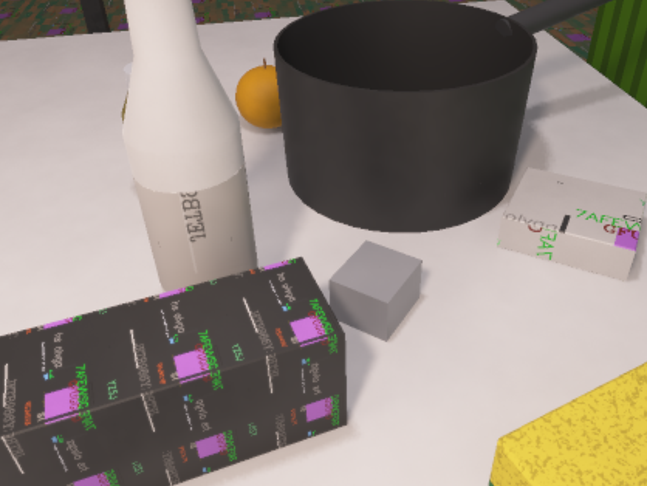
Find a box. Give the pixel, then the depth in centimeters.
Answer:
[93, 412], 26.4 centimeters

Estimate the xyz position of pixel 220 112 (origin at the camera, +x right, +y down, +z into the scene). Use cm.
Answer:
(-5.1, -6.5, 30.4)

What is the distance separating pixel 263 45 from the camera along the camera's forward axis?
0.791m

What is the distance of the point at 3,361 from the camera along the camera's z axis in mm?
286

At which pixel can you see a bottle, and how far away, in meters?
(180, 121), 0.293 meters

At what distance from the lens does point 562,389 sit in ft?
1.147

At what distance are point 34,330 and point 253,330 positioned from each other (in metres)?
0.106

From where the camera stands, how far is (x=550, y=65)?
70.7 centimetres

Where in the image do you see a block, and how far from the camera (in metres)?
(375, 290), 0.371 metres

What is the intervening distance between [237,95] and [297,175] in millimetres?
139

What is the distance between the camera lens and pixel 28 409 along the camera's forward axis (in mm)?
264

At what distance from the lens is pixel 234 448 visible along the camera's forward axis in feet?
1.023

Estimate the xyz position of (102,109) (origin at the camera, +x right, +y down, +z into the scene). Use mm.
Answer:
(-236, -144, 658)

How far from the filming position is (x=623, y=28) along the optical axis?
895mm

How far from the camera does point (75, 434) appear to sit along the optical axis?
0.267 metres

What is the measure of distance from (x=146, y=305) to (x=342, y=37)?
0.346 metres
